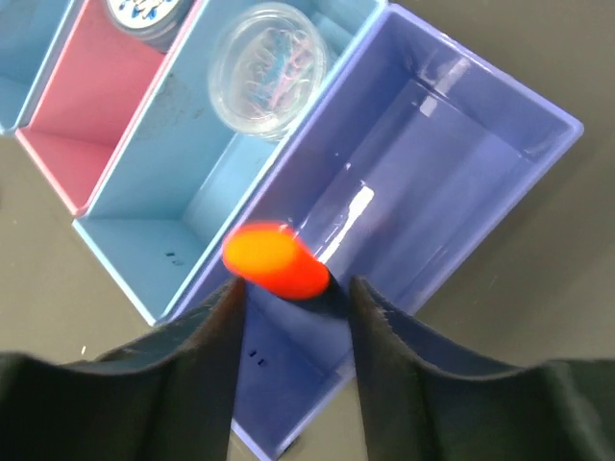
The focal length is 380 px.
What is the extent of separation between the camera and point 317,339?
0.218 m

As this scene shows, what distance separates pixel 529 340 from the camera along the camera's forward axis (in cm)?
17.8

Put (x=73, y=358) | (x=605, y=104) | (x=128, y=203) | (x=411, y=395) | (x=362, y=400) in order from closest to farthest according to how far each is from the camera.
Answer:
(x=411, y=395) → (x=362, y=400) → (x=605, y=104) → (x=128, y=203) → (x=73, y=358)

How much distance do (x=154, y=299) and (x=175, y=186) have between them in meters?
0.077

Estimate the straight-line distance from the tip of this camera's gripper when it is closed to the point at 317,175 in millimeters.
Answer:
62

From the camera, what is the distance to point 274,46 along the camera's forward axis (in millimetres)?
183

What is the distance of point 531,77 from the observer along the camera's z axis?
0.574ft

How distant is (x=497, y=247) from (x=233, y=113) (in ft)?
0.473

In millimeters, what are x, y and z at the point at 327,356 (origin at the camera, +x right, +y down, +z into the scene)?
(11, 71, 216)

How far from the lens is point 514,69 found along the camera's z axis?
0.583ft

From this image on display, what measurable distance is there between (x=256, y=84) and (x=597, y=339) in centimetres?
20.0

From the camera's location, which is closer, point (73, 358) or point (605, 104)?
point (605, 104)

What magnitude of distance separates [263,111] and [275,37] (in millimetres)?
35

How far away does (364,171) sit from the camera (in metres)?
0.205

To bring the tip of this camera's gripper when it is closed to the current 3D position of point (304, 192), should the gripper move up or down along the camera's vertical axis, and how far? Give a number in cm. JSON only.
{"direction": "up", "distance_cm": 4.1}

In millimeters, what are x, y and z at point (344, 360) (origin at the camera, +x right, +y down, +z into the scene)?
(21, 70, 207)

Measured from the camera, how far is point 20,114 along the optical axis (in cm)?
21.5

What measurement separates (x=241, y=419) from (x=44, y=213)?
0.283m

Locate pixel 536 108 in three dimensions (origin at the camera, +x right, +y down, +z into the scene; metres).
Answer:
(0.074, -0.041, 0.120)

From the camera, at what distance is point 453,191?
187 millimetres

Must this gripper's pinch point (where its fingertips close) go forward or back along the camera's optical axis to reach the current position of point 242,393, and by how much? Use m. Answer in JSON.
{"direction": "forward", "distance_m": 0.020}

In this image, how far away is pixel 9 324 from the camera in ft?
1.165

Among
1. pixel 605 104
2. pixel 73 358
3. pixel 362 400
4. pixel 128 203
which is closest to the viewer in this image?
pixel 362 400

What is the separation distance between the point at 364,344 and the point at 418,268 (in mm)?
90

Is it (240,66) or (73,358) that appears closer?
(240,66)

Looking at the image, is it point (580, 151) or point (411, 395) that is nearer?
point (411, 395)

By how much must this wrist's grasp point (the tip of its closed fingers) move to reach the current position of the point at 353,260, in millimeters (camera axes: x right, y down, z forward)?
(29, -5, 59)
